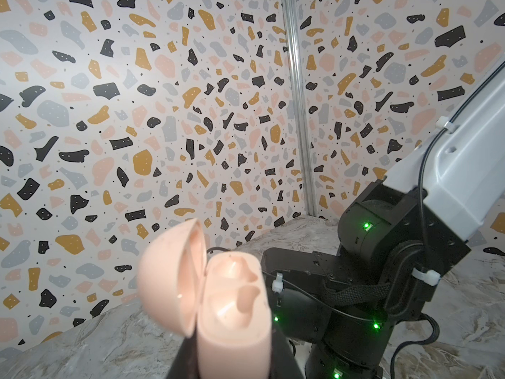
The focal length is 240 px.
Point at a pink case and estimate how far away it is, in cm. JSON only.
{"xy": [235, 342], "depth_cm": 5.9}
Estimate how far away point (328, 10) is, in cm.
79.1
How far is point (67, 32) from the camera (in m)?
0.541
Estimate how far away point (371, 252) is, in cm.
19.0
